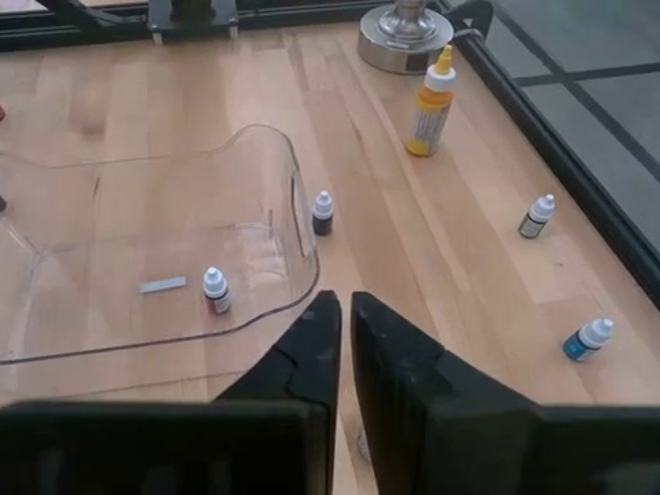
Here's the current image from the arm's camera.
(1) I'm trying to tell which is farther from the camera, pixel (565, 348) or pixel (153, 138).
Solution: pixel (153, 138)
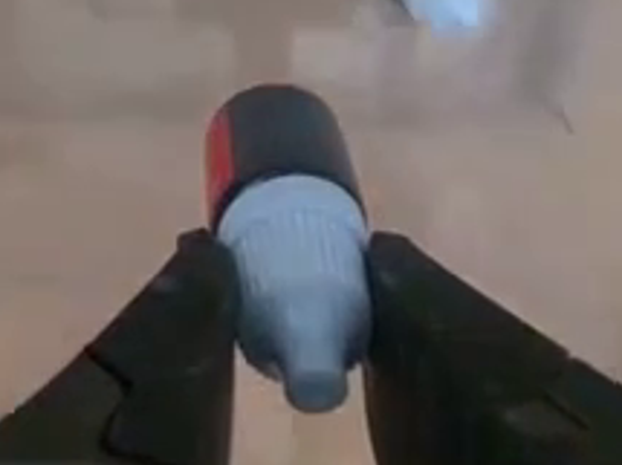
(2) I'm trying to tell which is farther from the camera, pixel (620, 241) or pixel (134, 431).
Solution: pixel (620, 241)
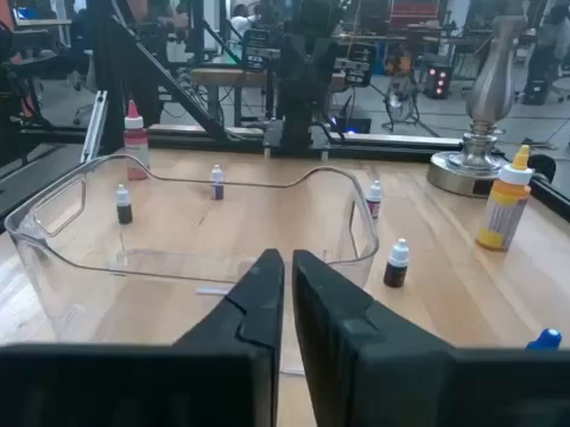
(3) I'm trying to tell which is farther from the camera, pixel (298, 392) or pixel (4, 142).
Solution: pixel (4, 142)
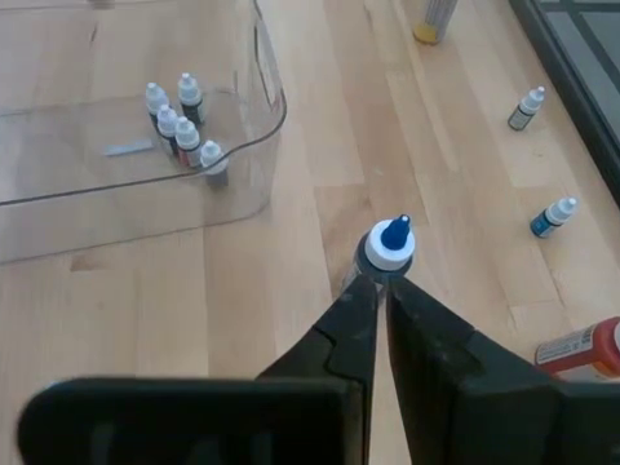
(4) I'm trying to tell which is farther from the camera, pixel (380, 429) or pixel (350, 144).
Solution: pixel (350, 144)
